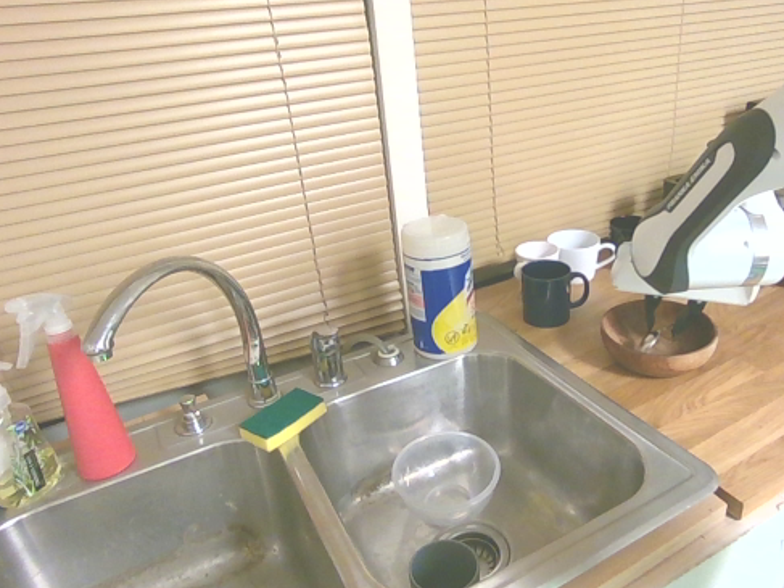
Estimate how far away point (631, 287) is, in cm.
90.7
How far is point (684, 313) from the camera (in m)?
0.949
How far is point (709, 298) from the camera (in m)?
0.900
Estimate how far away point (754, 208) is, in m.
0.705
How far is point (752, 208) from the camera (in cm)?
70.5
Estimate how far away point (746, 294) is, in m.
0.882
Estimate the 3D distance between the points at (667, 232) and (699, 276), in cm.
6.5
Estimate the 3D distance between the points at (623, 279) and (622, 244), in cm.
5.6
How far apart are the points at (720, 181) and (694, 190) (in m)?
0.040
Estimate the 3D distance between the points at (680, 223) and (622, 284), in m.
0.261
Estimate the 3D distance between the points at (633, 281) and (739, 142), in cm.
35.6
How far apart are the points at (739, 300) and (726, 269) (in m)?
0.229
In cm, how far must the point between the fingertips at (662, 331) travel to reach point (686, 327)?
4.1
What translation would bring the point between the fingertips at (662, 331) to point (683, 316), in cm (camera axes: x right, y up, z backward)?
2.0, 2.5, 3.5
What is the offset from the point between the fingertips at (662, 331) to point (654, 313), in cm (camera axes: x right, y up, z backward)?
-2.6, 3.1, 4.2
